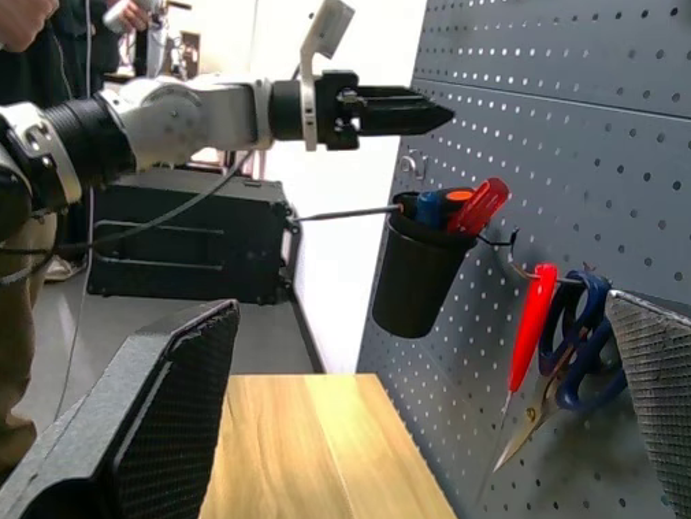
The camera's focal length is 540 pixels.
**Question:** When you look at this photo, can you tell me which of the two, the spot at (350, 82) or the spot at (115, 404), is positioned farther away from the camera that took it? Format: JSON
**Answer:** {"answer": "spot at (350, 82)"}

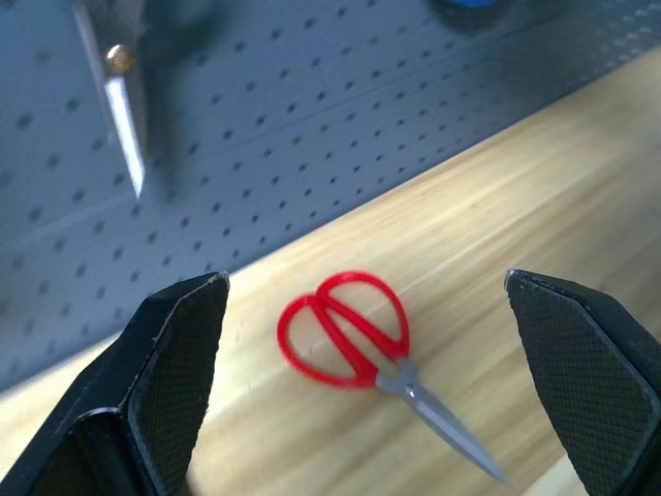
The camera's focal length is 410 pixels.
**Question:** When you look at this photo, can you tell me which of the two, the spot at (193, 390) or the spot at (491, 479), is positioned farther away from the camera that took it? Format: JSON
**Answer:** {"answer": "spot at (491, 479)"}

